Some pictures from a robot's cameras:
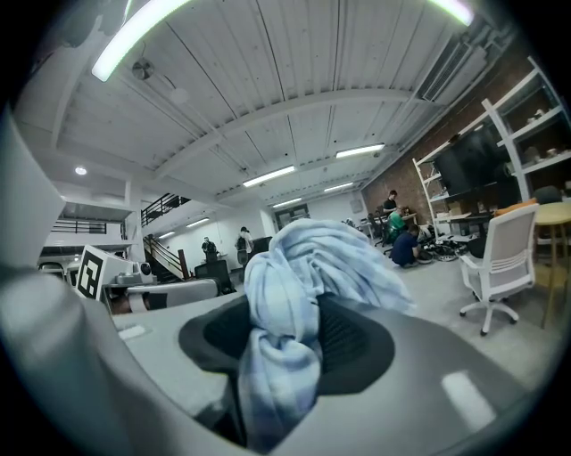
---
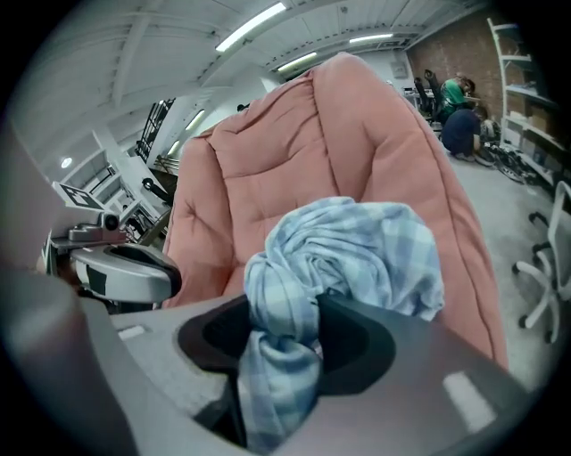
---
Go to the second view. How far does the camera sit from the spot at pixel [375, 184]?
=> The camera is 17 centimetres from the spot at pixel [375, 184].
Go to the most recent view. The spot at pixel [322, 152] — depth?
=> Depth: 30 centimetres.
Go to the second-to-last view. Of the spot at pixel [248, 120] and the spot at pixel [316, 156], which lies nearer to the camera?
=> The spot at pixel [248, 120].
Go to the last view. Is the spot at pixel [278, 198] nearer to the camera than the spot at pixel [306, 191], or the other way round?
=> Should be the spot at pixel [306, 191].
